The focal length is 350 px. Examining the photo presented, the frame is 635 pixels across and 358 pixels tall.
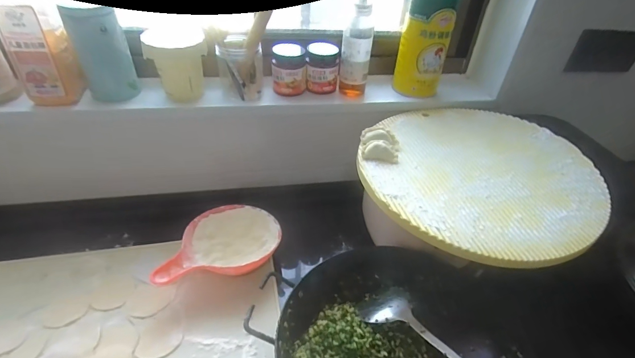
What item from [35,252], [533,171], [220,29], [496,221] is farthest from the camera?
[35,252]

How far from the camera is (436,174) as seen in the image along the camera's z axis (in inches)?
22.92

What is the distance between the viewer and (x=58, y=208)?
1.072 m

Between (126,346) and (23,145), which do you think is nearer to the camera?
(126,346)

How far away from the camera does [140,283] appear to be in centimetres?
62.7

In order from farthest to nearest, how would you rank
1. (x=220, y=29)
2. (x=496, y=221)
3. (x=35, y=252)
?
(x=35, y=252), (x=220, y=29), (x=496, y=221)

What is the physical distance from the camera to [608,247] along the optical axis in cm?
58.2

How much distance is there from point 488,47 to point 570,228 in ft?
1.535

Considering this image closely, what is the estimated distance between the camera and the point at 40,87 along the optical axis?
2.075ft

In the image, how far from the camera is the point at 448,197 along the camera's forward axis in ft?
1.755

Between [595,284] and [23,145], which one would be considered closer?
[595,284]

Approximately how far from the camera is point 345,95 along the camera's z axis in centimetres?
76.6

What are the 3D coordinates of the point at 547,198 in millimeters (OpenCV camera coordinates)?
(362, 31, 534)

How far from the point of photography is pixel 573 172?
570 millimetres

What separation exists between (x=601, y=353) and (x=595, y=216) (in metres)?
0.294

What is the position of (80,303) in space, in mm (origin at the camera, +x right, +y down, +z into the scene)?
(-395, 209, 594)

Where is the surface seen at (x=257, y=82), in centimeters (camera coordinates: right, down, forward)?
(-11.8, -18.9, 71.1)

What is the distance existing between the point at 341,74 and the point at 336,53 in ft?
0.150

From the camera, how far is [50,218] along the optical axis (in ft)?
3.471

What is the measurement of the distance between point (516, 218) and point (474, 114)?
0.299 meters

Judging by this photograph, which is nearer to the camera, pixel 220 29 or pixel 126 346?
pixel 126 346

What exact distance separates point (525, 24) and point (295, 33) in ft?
1.515

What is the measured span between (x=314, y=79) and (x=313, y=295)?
425 mm
